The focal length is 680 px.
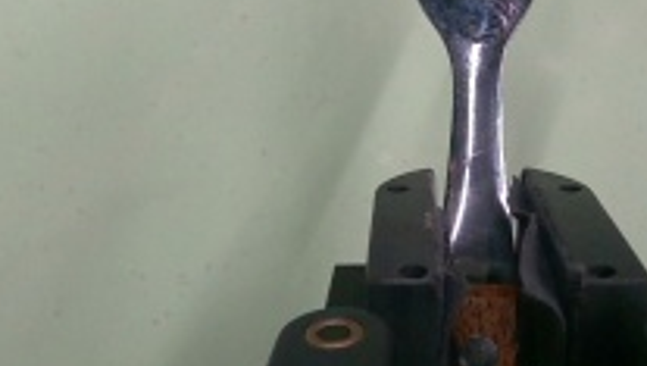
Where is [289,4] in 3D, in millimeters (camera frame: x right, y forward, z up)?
(-7, 175, 43)

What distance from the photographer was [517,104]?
0.175 metres

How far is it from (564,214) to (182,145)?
8.9 centimetres

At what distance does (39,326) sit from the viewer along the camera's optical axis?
13.4cm

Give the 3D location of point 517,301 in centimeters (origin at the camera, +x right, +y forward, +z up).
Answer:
(2.8, 9.3, -1.7)

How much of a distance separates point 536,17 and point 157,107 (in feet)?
0.341

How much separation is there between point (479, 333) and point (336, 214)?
0.215ft

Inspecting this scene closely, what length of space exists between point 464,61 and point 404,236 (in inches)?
1.34

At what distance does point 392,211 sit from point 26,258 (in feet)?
0.257

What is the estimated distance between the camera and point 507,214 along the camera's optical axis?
10.1 centimetres

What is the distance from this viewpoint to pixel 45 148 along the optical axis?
14.9 cm

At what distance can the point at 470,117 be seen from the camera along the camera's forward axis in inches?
4.15

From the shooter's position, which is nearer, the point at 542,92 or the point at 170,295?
the point at 170,295

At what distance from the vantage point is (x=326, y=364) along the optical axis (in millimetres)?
70

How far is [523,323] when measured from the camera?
0.294ft

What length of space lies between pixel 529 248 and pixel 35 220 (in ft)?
0.320

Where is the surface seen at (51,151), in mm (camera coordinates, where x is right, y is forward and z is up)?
(-54, 149, 6)

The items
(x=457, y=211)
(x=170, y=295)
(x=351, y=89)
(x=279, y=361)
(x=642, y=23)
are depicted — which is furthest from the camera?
(x=642, y=23)

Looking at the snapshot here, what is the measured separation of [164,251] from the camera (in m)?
0.144

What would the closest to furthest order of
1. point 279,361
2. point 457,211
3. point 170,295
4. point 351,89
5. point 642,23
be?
1. point 279,361
2. point 457,211
3. point 170,295
4. point 351,89
5. point 642,23

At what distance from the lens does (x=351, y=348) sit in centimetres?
7.2

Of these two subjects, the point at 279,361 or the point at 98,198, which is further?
the point at 98,198

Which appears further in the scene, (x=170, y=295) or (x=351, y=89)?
(x=351, y=89)
